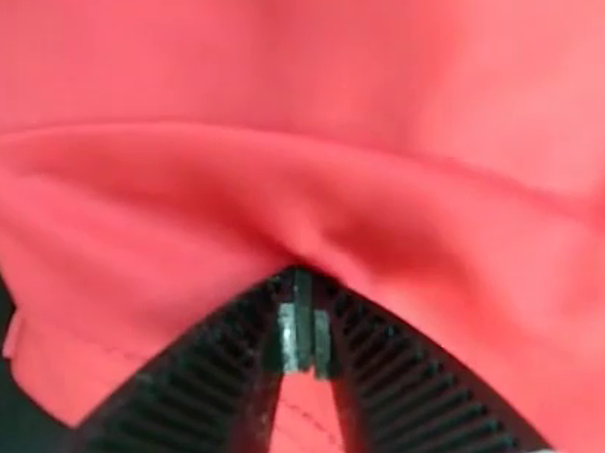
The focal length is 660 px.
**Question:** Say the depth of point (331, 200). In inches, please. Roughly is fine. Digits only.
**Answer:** 5

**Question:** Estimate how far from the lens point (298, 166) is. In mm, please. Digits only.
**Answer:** 115

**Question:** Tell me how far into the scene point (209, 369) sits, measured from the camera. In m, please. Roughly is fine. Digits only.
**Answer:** 0.10

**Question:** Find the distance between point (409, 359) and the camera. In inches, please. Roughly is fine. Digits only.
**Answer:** 4

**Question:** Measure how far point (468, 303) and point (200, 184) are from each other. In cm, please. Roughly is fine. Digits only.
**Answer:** 5

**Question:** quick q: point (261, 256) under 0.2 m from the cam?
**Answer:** yes

